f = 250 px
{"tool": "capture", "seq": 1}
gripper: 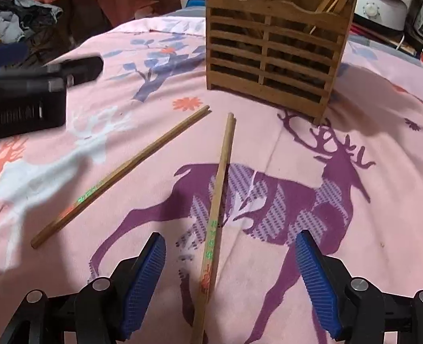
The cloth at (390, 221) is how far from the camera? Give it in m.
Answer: 0.151 m
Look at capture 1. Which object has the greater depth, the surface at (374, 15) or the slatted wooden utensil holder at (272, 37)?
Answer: the surface at (374, 15)
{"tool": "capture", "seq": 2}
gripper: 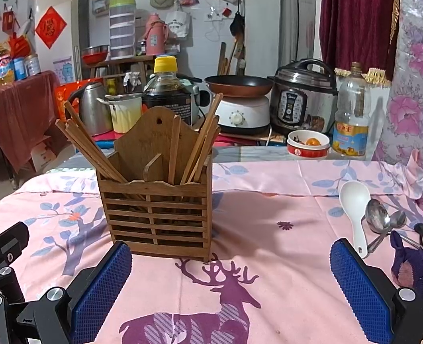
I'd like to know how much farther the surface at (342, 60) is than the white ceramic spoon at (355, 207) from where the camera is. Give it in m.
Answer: 0.398 m
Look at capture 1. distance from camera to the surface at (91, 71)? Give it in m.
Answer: 0.128 m
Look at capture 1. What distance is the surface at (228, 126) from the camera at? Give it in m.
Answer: 0.229 m
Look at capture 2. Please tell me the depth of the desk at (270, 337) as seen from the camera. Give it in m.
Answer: 0.203 m
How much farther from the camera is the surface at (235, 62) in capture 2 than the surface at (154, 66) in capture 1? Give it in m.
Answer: 1.805 m
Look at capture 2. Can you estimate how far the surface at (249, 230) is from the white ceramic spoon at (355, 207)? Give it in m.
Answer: 0.211 m
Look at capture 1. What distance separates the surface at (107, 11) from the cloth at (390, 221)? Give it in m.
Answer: 1.819 m
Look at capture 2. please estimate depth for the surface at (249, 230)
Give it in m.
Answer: 0.372 m
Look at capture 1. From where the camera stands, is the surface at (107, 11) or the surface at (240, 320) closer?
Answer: the surface at (240, 320)
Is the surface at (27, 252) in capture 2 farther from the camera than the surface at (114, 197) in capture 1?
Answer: yep
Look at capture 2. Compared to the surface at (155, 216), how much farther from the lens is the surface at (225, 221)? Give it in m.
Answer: 0.095 m
